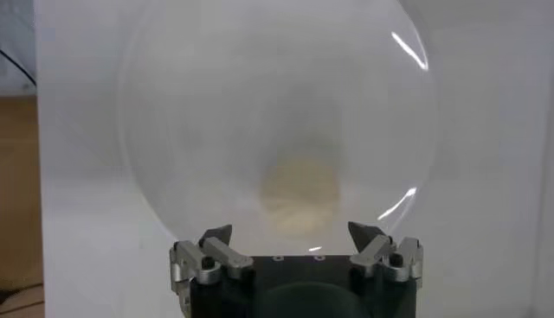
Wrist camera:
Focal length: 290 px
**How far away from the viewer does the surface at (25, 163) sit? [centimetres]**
92.9

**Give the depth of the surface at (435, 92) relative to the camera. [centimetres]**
33.6

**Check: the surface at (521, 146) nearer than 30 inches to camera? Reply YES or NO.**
YES

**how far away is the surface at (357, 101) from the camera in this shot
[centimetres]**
30.6

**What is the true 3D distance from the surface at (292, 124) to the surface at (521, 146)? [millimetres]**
321

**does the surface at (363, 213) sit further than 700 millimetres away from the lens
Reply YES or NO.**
NO

